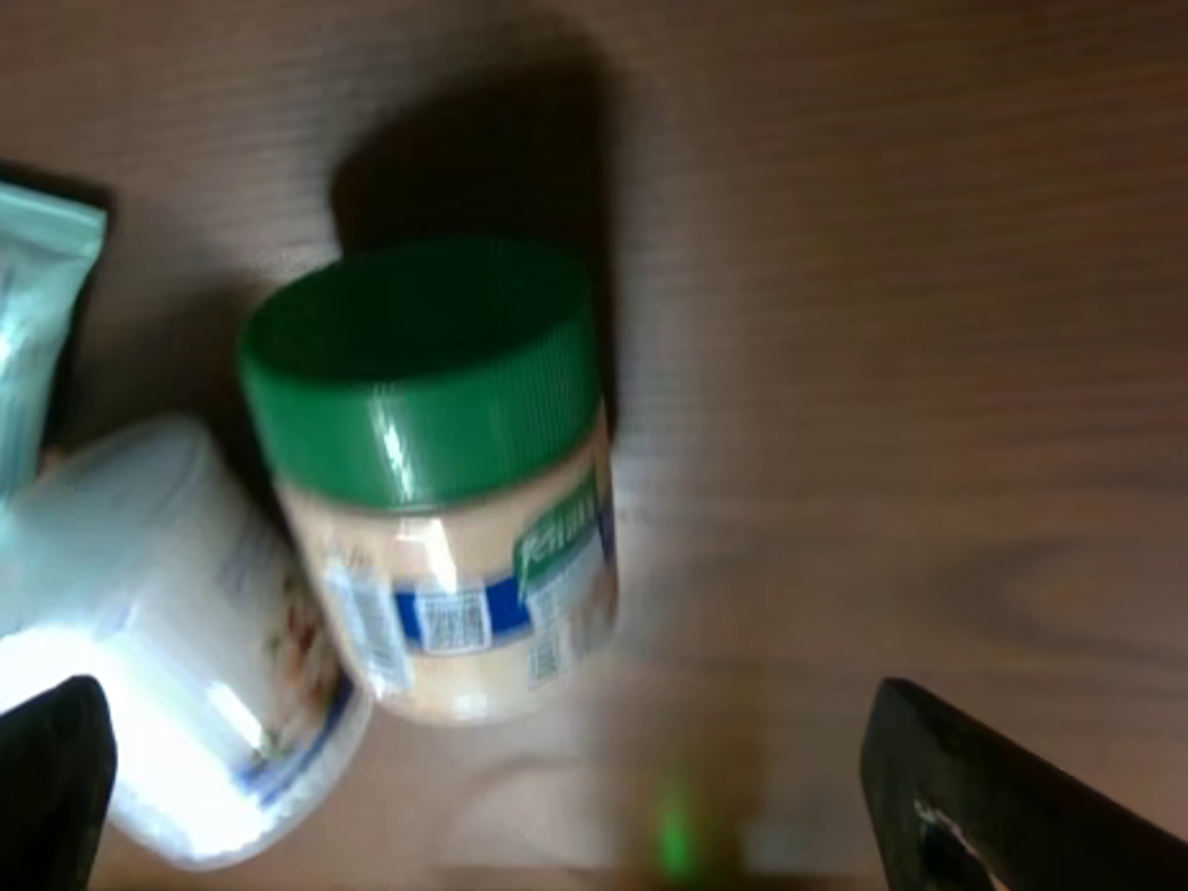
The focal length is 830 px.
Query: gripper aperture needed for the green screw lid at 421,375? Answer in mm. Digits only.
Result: 61
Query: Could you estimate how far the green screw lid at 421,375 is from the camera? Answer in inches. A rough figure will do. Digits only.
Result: 5
